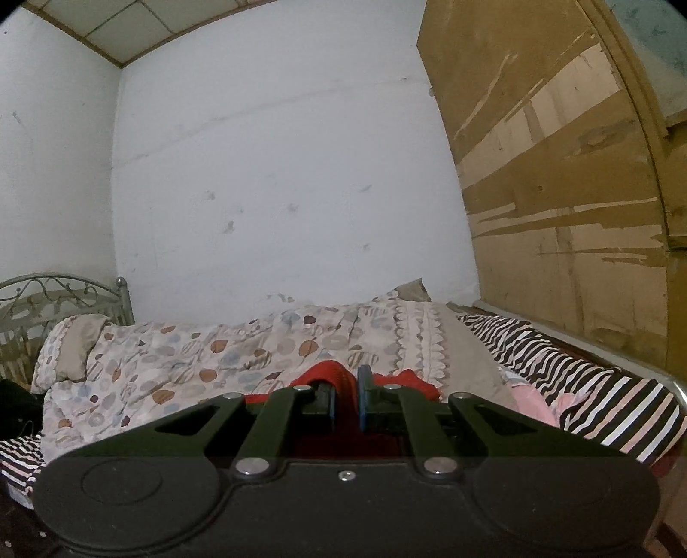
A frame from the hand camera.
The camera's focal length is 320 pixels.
camera depth of pixel (123, 317) - 1.87 metres
less depth (pixel (352, 338) vs pixel (283, 118)) - pixel (352, 338)
pixel (123, 317) ↔ pixel (352, 338) distance - 1.85 metres
viewer distance to pixel (359, 150) - 1.76 metres
